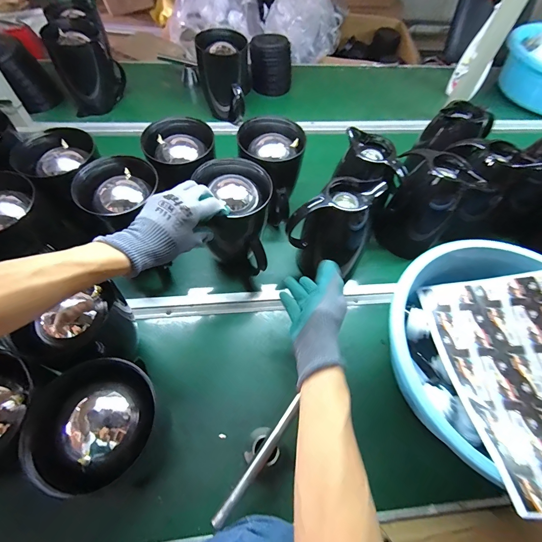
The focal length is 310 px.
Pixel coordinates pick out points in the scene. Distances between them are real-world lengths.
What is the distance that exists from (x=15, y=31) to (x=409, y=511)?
1759 mm

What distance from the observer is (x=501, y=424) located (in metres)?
0.413

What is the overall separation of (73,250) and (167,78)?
93.7 cm

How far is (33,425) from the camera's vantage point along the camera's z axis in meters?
0.318

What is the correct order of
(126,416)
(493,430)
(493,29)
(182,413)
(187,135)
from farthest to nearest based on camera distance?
(493,29) > (187,135) > (182,413) > (493,430) > (126,416)

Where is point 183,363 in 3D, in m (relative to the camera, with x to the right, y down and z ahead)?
(-0.156, 0.165, 0.549)

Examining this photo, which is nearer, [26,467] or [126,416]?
[26,467]

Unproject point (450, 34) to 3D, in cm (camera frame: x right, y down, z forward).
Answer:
(89.8, -118.3, 154.7)

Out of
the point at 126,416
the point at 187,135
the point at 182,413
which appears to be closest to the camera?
the point at 126,416

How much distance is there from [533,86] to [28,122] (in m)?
1.514

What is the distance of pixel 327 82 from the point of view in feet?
3.317

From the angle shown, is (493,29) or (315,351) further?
(493,29)

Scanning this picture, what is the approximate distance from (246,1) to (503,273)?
1659 mm

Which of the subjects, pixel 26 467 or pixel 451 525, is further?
pixel 451 525

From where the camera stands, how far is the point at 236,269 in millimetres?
650

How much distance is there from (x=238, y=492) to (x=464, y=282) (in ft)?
1.641

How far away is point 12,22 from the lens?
1.079m

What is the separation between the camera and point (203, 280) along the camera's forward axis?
0.641 meters

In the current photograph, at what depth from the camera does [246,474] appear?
41.0 centimetres

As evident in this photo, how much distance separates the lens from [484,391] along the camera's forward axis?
0.448 meters

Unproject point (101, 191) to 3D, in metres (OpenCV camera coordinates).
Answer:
(-0.277, -0.129, 0.505)

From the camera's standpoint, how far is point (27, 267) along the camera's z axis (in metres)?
0.301

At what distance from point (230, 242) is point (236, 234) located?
0.061 ft
